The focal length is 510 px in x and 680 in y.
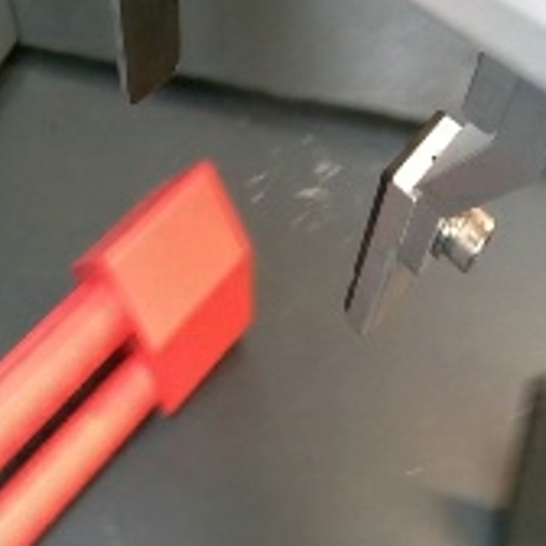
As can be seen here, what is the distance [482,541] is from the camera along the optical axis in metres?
0.167

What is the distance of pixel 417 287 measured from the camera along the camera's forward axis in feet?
0.710

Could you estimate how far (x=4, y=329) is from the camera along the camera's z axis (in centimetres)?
19.0

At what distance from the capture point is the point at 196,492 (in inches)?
6.53

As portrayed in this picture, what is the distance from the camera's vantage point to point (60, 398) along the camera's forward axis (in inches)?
5.48

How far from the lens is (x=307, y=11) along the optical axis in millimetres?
256

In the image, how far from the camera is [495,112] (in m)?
0.097

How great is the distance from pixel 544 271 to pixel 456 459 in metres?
0.084

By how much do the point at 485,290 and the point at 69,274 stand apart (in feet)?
0.564

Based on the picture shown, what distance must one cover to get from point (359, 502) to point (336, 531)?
0.011 meters

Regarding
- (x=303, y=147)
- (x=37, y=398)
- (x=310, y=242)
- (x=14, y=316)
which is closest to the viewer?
(x=37, y=398)

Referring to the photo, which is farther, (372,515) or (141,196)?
(141,196)

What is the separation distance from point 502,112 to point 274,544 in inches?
4.51

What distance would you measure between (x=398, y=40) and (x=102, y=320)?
0.596ft

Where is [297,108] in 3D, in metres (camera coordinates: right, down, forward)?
(0.012, -0.063, 0.266)

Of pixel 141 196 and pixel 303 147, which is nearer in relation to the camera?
pixel 141 196

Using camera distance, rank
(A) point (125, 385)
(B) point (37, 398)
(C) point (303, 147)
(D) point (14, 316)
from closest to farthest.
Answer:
(B) point (37, 398), (A) point (125, 385), (D) point (14, 316), (C) point (303, 147)

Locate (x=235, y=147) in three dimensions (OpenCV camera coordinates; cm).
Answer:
(-1.9, -4.6, 25.2)

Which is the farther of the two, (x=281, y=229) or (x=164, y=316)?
(x=281, y=229)

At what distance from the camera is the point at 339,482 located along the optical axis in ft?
0.565

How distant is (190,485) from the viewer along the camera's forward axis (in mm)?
167

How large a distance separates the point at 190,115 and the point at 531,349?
0.174 m

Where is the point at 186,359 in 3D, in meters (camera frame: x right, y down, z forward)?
(-0.028, 0.021, 0.162)
